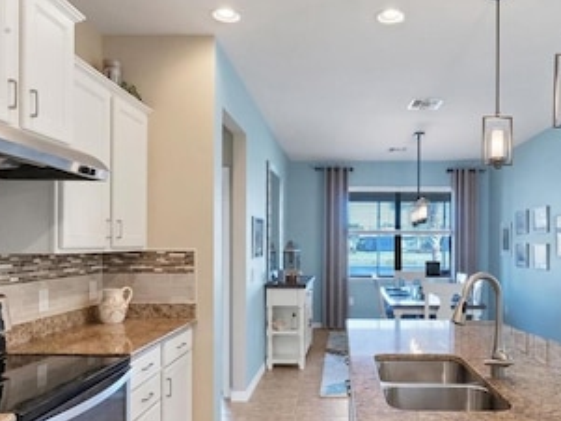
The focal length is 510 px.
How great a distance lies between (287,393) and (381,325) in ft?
6.91

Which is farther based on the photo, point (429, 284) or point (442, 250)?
point (442, 250)

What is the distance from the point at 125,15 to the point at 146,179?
0.97 metres

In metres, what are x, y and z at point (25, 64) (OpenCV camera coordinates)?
(-0.96, -0.55, 2.10)

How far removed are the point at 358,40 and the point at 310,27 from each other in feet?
1.19

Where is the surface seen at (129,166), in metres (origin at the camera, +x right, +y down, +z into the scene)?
(-0.87, -0.25, 3.14)

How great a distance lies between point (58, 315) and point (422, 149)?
5.50 meters

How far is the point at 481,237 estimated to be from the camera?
7.82 m

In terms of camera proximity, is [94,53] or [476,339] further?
[94,53]

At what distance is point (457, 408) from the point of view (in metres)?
1.76

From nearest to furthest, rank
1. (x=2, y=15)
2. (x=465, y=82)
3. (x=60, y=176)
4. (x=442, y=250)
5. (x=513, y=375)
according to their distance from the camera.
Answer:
(x=513, y=375) < (x=2, y=15) < (x=60, y=176) < (x=465, y=82) < (x=442, y=250)

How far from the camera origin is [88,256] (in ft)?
10.8

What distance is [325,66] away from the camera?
12.7ft

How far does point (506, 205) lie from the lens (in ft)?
23.7

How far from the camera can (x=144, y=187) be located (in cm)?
333

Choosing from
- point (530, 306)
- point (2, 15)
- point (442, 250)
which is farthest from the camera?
point (442, 250)

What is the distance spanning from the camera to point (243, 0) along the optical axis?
2.92m

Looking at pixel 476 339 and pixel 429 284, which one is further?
pixel 429 284

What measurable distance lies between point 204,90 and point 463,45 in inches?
68.9

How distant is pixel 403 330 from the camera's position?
104 inches

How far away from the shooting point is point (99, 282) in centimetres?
339

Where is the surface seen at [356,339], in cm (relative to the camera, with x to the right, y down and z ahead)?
(38, 63, 241)

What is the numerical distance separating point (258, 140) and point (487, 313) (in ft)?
16.1
